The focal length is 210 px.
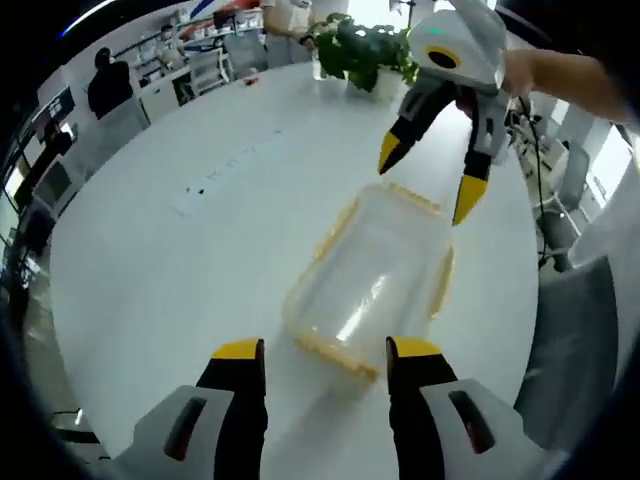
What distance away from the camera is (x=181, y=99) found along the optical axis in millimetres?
1717

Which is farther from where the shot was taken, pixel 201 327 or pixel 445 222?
pixel 445 222

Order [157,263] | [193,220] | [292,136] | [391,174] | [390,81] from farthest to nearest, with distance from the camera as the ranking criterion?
[390,81] → [292,136] → [391,174] → [193,220] → [157,263]

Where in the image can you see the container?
[371,282]

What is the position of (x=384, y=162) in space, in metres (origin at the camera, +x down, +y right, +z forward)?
(-0.083, 0.062, 0.207)

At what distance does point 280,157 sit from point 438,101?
0.903ft

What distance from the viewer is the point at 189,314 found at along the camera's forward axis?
0.201 m

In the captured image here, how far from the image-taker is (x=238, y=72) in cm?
119.9

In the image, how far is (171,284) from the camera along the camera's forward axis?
0.217 meters

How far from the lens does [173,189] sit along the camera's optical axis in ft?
1.011

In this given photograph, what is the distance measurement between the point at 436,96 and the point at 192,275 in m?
0.339

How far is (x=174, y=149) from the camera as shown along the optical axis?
38.5 cm

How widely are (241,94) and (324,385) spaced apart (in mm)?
819

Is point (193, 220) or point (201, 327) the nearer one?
point (201, 327)

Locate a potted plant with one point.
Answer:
[363, 52]

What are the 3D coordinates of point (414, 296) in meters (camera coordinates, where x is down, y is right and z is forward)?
(0.065, 0.104, 0.227)

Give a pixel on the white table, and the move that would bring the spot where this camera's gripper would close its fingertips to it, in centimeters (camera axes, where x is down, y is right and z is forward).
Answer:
(169, 259), offset (-2.5, -21.3, 11.1)

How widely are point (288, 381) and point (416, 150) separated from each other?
1.501 ft

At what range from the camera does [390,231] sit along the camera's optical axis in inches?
10.83

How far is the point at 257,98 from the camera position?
0.532 metres
